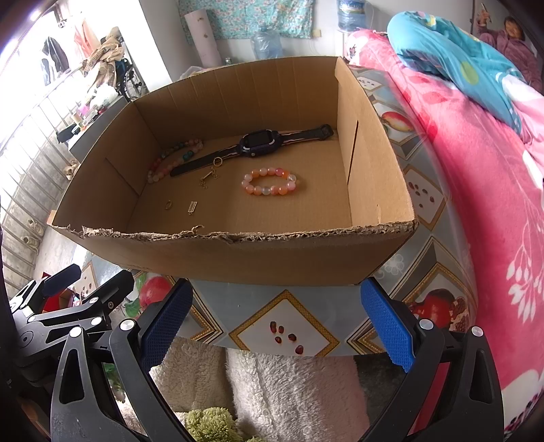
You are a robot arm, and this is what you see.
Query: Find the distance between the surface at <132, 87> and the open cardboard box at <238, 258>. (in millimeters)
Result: 2408 mm
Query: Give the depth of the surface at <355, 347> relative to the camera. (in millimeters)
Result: 144 mm
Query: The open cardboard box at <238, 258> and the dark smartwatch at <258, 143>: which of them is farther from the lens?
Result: the dark smartwatch
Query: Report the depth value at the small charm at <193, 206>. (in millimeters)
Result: 236 mm
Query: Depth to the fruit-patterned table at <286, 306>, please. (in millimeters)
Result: 171 mm
